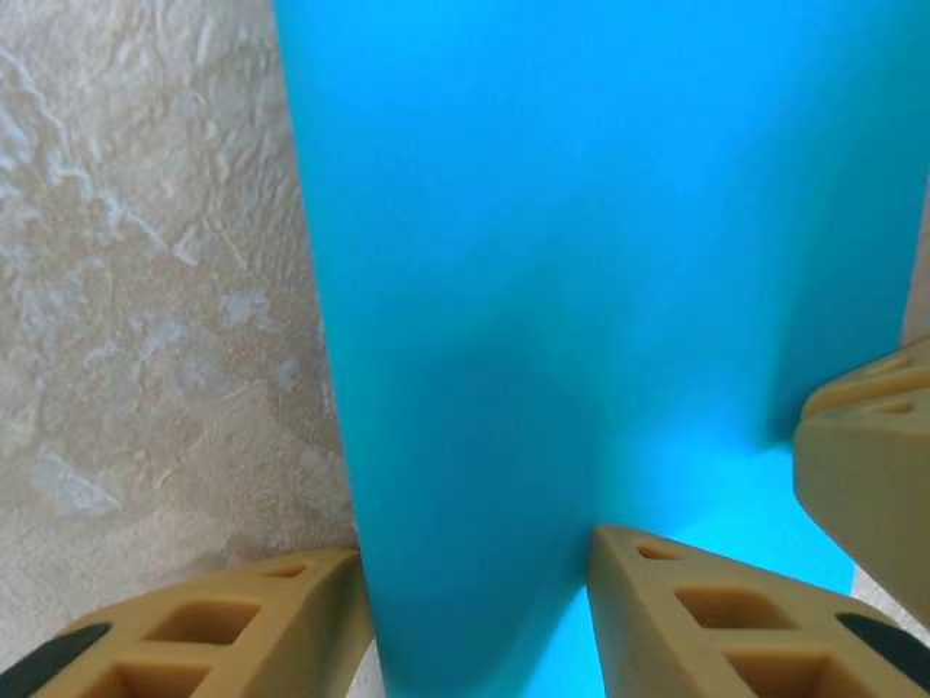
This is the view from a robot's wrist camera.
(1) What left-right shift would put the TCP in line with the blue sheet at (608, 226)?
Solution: right by 0.018 metres
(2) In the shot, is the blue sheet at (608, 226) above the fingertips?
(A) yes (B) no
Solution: (A) yes
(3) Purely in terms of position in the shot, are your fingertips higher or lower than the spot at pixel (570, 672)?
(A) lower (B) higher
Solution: (B) higher
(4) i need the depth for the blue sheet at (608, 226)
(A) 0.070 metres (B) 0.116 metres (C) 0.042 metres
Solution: (A) 0.070 metres
